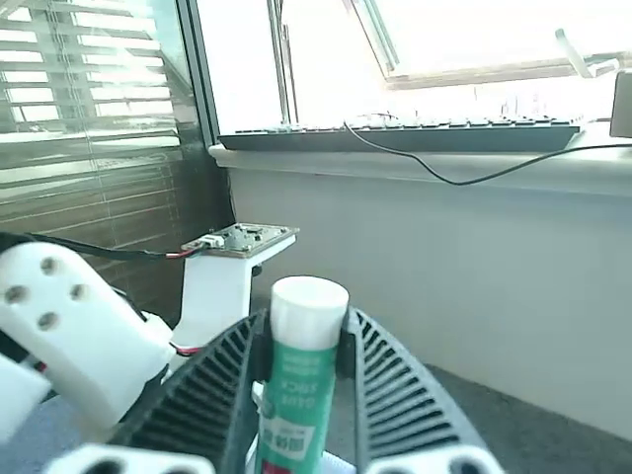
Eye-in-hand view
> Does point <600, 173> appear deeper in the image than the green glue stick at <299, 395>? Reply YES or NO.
YES
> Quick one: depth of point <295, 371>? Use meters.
0.117 meters
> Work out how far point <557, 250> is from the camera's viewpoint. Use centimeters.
40.4 centimeters
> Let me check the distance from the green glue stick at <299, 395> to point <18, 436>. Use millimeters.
574 millimeters
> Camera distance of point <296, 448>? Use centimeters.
12.2 centimeters
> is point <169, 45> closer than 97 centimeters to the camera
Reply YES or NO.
YES
